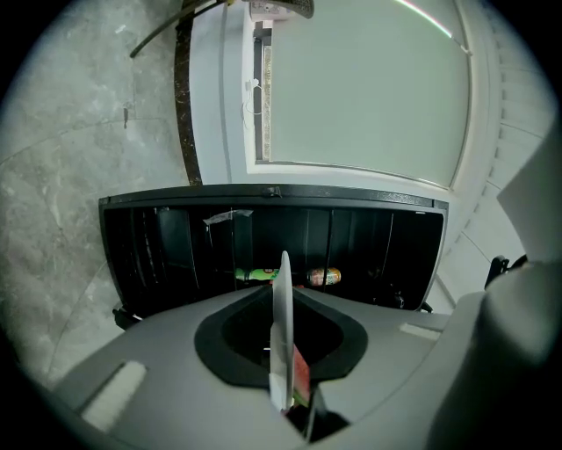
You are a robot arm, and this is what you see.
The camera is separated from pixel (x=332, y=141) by 75.6 cm.
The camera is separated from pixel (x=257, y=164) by 84.9 cm.
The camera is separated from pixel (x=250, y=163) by 76.5 cm.
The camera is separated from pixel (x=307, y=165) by 83.8 cm.
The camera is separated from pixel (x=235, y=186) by 20.3 cm.
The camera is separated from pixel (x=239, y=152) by 62.3 cm.
